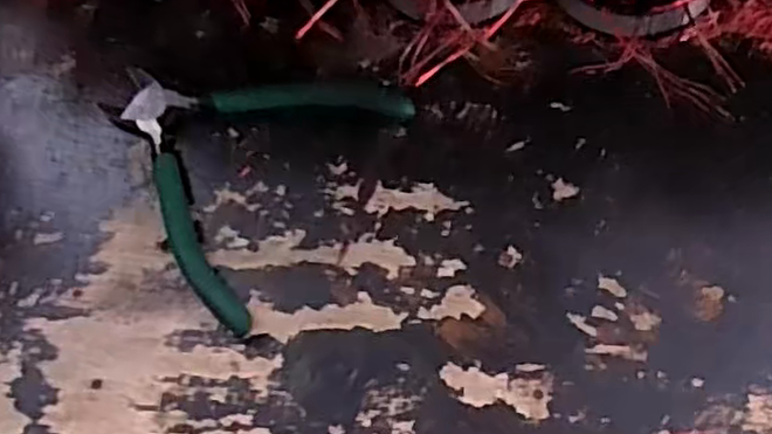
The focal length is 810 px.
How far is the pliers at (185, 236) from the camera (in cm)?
38.6
